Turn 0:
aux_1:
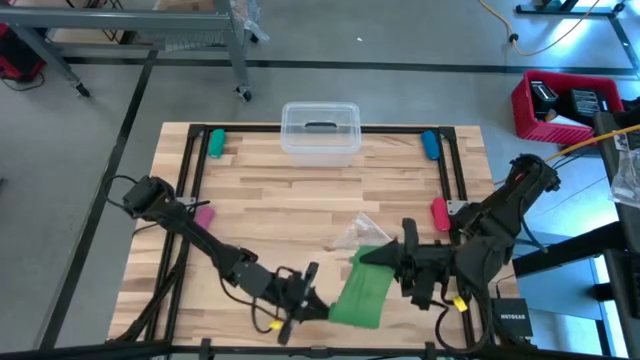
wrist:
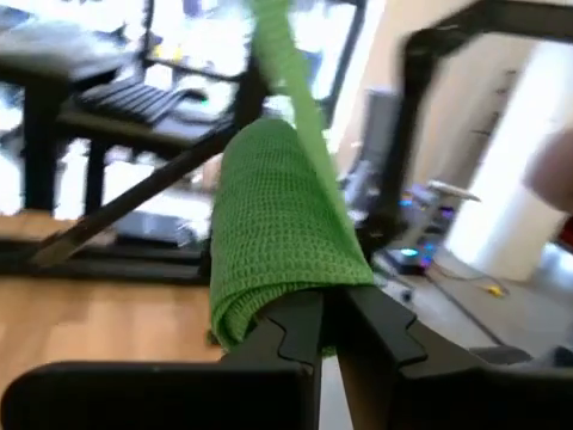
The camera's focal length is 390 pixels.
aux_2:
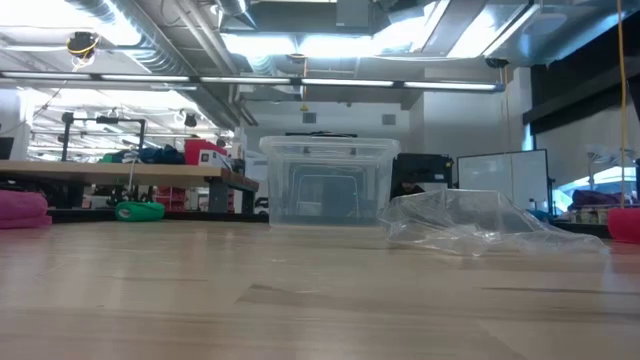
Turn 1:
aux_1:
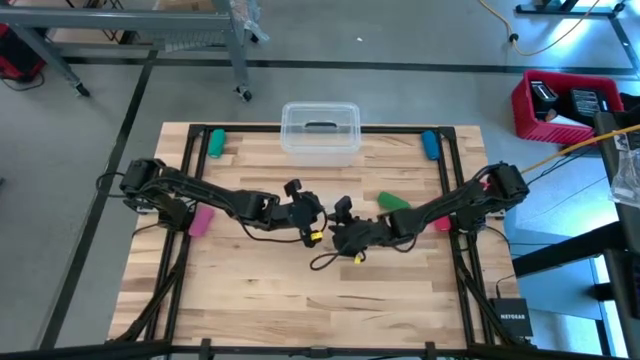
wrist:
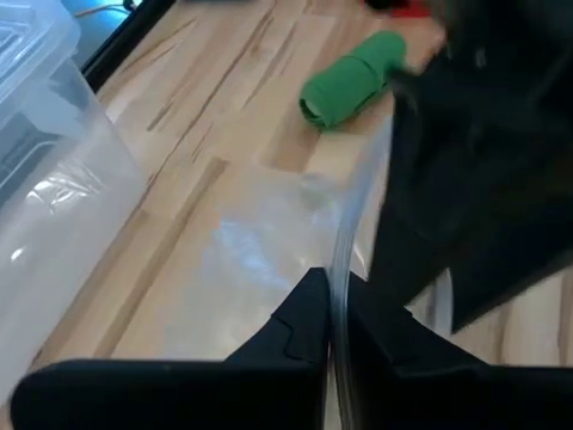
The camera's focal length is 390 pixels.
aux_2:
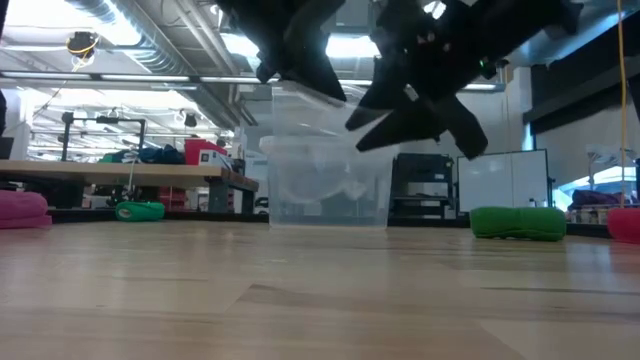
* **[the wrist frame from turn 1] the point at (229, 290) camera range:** 0.3 meters
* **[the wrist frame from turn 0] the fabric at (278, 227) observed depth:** 0.1 meters
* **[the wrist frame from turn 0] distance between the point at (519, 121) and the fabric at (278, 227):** 3.5 meters
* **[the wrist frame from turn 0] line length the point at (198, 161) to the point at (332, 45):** 3.1 meters
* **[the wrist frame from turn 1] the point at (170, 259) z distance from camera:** 0.3 meters
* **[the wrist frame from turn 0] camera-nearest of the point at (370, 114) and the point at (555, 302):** the point at (370, 114)
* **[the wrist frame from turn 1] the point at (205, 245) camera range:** 0.3 meters
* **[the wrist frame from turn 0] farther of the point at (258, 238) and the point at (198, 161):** the point at (198, 161)
